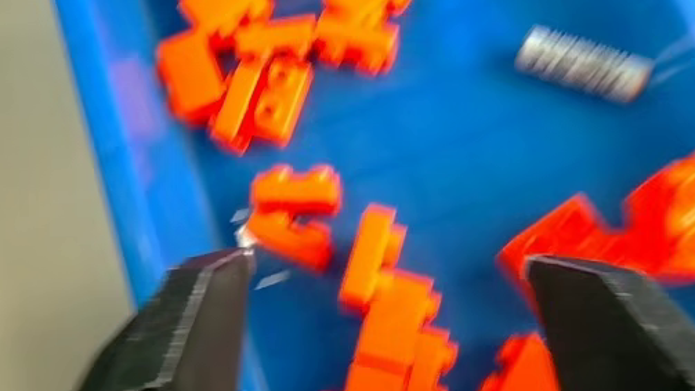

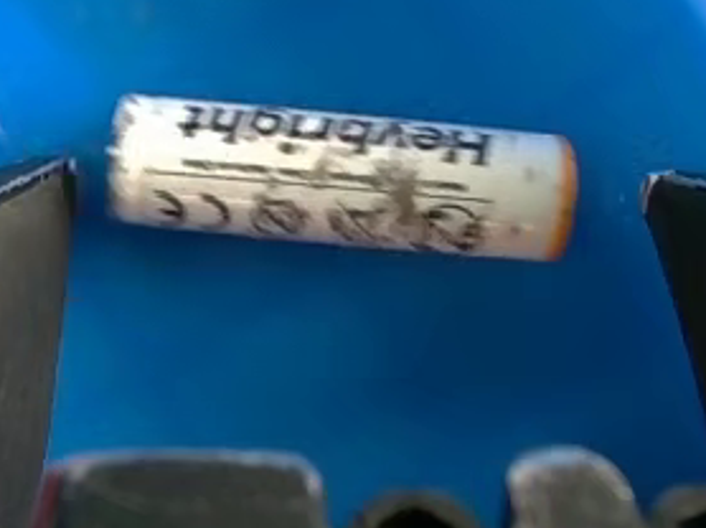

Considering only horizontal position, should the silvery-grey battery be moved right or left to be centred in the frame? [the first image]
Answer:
Left.
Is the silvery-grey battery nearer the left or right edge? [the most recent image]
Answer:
Left.
